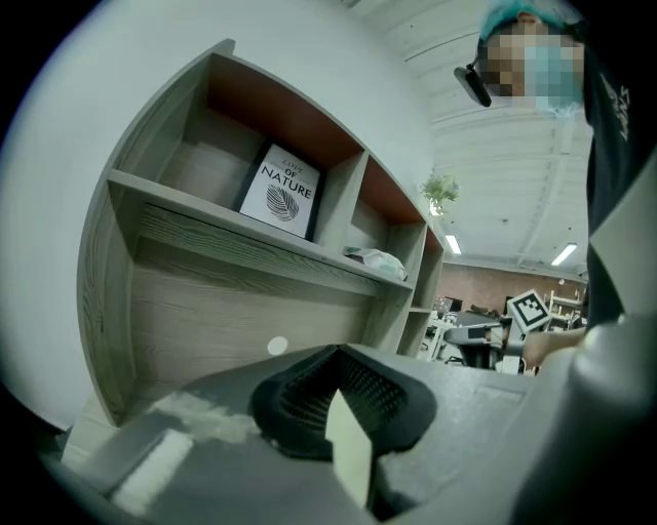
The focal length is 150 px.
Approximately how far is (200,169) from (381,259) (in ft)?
1.32

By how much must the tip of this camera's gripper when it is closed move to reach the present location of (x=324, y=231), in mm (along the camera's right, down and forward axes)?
(-23, -117, 168)

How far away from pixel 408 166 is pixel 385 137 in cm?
18.6

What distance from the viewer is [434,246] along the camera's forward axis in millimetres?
591

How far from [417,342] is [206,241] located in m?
0.78

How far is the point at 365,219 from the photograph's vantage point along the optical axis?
0.46m

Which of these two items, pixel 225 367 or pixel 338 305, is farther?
pixel 338 305

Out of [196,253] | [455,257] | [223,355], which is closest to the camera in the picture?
[196,253]

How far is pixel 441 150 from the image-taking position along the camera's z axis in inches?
57.33

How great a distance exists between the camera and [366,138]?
43.5 cm

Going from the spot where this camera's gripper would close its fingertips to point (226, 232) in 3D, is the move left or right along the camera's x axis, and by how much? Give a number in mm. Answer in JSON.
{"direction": "left", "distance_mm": 190}

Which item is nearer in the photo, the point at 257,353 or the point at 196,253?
the point at 196,253

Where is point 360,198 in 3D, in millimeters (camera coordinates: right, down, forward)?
(81, -199, 429)

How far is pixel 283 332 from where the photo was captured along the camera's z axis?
335mm

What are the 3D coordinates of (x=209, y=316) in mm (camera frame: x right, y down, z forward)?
(-229, 94, 236)

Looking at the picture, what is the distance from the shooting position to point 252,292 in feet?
0.93

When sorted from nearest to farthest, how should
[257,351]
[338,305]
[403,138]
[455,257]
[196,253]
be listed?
[196,253] → [257,351] → [338,305] → [403,138] → [455,257]

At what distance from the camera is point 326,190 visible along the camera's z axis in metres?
0.31

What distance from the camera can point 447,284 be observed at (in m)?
4.48

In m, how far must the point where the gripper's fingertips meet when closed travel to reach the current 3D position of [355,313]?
0.39

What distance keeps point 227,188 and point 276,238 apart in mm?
171

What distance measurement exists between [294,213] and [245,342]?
0.28m

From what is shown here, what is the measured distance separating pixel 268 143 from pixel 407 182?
59.9 cm

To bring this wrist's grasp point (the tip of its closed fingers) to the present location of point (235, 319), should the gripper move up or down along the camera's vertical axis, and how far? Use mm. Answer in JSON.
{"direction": "down", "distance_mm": 52}

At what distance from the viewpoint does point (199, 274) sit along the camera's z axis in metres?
0.22

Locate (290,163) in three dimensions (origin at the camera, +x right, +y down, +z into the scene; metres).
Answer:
(-0.089, -0.212, 0.279)

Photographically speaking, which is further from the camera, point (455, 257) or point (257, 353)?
point (455, 257)
